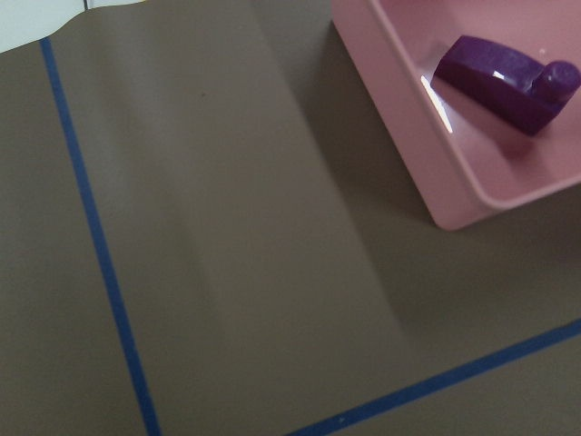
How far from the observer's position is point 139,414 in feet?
1.00

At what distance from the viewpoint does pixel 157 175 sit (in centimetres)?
35.1

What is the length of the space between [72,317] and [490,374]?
314mm

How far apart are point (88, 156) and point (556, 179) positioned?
0.38 m

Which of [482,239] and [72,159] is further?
[72,159]

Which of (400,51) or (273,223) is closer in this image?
(400,51)

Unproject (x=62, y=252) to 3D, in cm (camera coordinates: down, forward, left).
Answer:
(2.6, 33.9, 18.4)

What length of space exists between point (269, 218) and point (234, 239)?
0.105 feet

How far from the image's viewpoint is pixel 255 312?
1.047 feet

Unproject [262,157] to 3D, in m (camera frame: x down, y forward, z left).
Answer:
(-0.052, 0.350, 0.023)

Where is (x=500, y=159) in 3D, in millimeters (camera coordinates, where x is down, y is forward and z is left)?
(-49, 336, -167)

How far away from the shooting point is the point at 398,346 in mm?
307

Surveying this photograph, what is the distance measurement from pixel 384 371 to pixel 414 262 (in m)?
0.08

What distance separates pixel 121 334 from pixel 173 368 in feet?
0.16

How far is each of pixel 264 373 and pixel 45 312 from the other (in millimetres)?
177

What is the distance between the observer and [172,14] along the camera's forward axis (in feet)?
1.28

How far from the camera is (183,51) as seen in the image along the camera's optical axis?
38.0cm

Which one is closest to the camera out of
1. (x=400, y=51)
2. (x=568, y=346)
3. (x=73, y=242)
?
(x=400, y=51)

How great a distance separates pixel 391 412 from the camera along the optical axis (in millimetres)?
297

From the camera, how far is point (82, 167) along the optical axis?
1.171ft

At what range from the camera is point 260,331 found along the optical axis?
0.32 meters

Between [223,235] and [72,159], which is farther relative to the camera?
[72,159]

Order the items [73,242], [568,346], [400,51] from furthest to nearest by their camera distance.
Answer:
[73,242], [568,346], [400,51]
